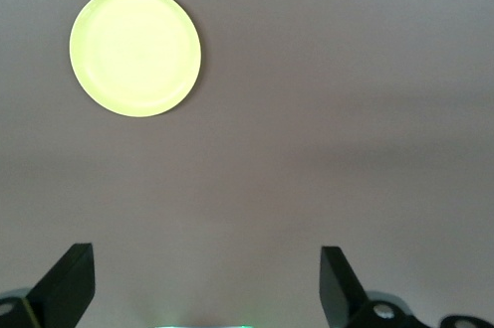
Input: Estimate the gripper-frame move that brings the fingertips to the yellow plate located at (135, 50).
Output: left by 131 mm, up by 108 mm, forward by 411 mm
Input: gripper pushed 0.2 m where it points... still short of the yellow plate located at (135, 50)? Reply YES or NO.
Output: YES
